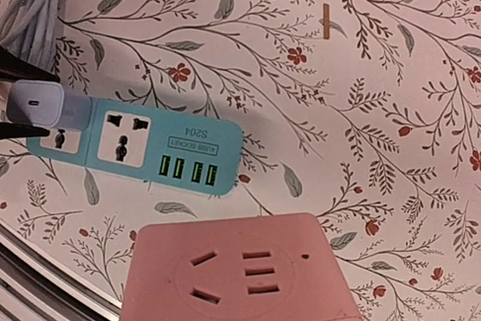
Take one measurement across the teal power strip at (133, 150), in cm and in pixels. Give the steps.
Actual size ≈ 4.7 cm
Edges: (128, 175), (143, 107)
Apparent size = √((143 - 128)² + (175 - 107)²) = 70 px
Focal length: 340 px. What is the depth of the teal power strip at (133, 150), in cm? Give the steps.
Distance from the camera = focal length × actual size / apparent size = 340 × 4.7 / 70 = 22.8 cm
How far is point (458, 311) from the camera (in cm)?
25.5
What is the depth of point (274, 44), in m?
0.237
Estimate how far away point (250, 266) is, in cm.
8.6
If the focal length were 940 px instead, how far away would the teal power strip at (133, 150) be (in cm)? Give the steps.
Distance from the camera = focal length × actual size / apparent size = 940 × 4.7 / 70 = 63.1 cm
